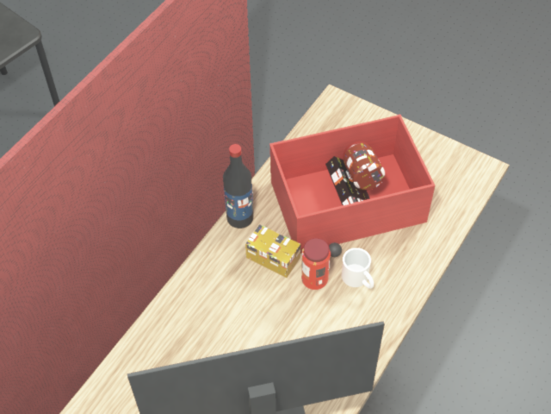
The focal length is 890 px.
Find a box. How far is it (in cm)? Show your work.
Position in the image: (273, 251)
Opposite edges: (249, 238), (296, 262)
Size in pixels = √((296 - 249)² + (262 - 238)²) = 53 px
Physical size ≈ 14.2 cm
Distance from the camera = focal length × physical size / size in pixels = 890 × 14.2 / 53 = 238.5 cm
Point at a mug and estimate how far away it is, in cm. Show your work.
Position in the image: (356, 268)
Opposite edges: (357, 248), (357, 286)
Size in pixels = 286 - 248 = 38 px
Physical size ≈ 10.0 cm
Distance from the camera = focal length × physical size / size in pixels = 890 × 10.0 / 38 = 234.2 cm
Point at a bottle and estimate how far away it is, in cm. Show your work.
Position in the image: (238, 191)
Opposite edges: (224, 187), (251, 185)
Size in pixels = √((251 - 224)² + (187 - 185)²) = 27 px
Physical size ≈ 7.2 cm
Distance from the camera = focal length × physical size / size in pixels = 890 × 7.2 / 27 = 237.3 cm
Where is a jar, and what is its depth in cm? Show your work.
Position in the image: (315, 264)
Opposite edges: (302, 263), (329, 264)
Size in pixels = √((329 - 302)² + (264 - 263)²) = 27 px
Physical size ≈ 6.8 cm
Distance from the camera = focal length × physical size / size in pixels = 890 × 6.8 / 27 = 224.1 cm
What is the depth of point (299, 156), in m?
2.496
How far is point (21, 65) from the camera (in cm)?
395.3
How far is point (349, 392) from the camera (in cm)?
202.9
